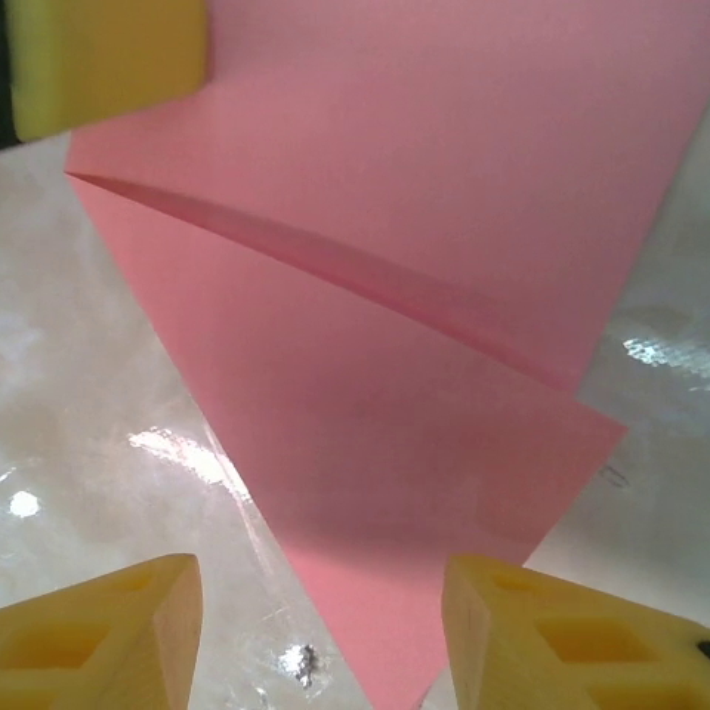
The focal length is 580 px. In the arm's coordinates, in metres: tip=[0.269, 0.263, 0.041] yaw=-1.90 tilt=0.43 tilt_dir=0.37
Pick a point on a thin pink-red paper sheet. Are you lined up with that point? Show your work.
Thin pink-red paper sheet: pixel (373, 240)
Where the gripper would land: (364, 511)
Offset right in the image ~ 0.001 m
Offset up in the image ~ 0.055 m
Image right, in the arm's axes = (cos(yaw), sin(yaw)) = (cos(-1.90), sin(-1.90)) = (-0.323, -0.946)
Image up, in the arm's axes = (-sin(yaw), cos(yaw)) = (0.946, -0.323)
Move = offset right * image right + offset up * image up = 0.001 * (-0.323, -0.946) + 0.055 * (0.946, -0.323) = (0.052, -0.019) m
Target = tip + move = (0.269, 0.263) + (0.052, -0.019) = (0.321, 0.244) m
Distance to move = sqrt(0.052**2 + (-0.019)**2) = 0.055 m
Lined up (within 0.02 m)? 0.055 >= 0.02, so no
